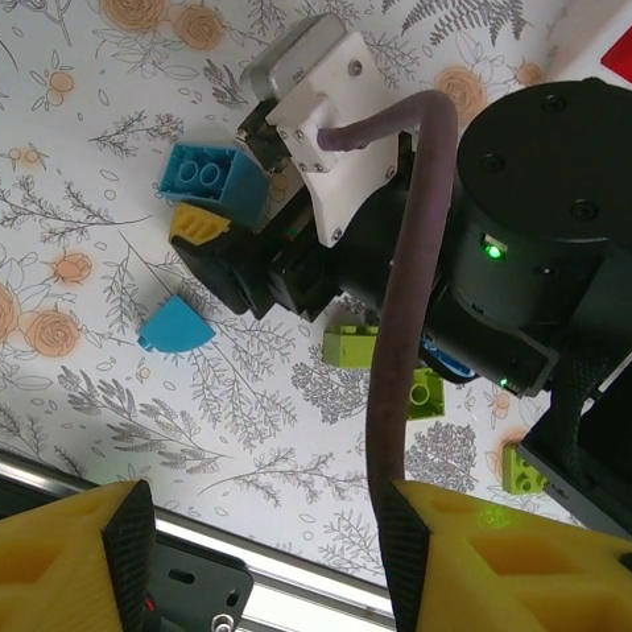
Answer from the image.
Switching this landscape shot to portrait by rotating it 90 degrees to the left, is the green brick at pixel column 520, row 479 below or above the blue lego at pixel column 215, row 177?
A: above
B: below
A
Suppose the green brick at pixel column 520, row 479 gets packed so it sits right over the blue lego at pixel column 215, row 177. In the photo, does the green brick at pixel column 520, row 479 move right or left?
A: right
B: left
B
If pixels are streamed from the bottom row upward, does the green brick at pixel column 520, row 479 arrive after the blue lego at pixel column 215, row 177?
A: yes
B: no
B
